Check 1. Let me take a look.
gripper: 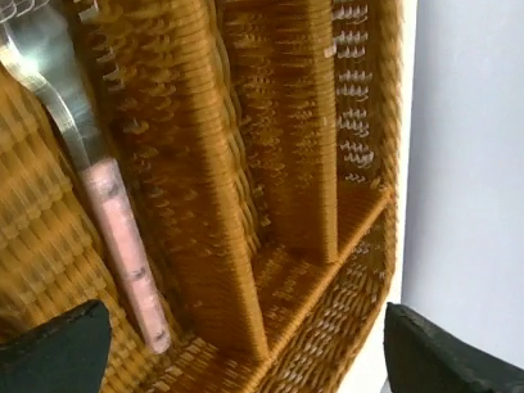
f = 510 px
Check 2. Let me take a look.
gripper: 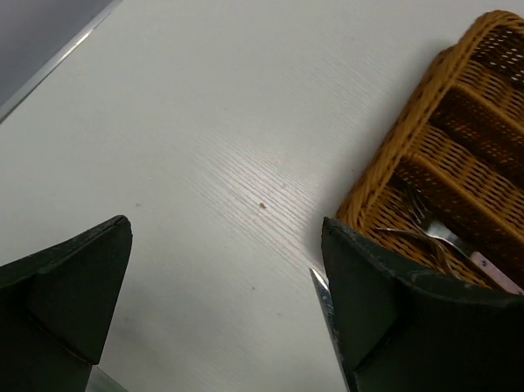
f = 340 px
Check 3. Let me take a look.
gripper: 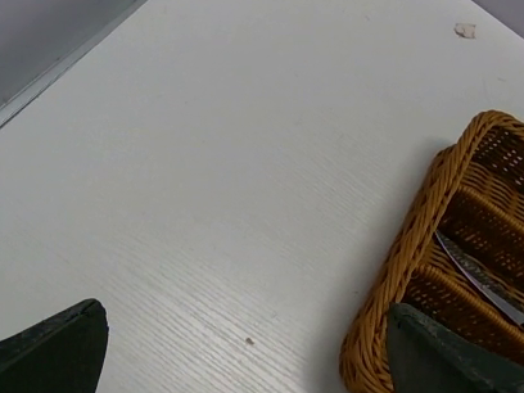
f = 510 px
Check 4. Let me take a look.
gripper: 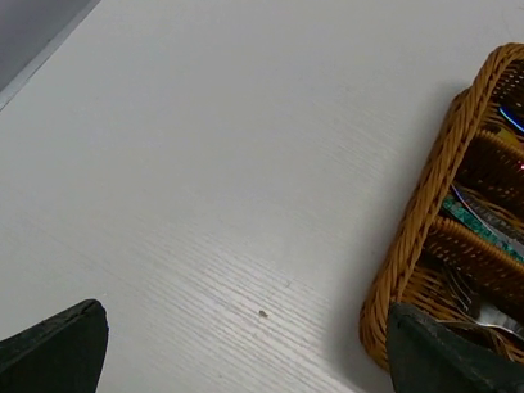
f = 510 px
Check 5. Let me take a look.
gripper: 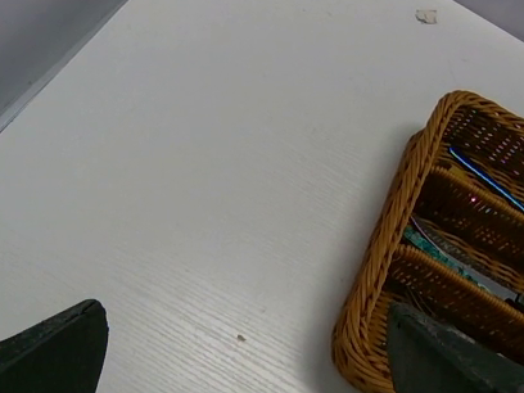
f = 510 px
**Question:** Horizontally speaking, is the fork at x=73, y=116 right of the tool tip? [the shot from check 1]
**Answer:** no

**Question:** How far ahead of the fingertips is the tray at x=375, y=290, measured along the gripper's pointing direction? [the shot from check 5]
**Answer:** ~13.1 centimetres

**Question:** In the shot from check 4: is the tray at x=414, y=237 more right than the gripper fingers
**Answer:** yes

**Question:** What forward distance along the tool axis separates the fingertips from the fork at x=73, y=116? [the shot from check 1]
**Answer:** ~7.4 centimetres

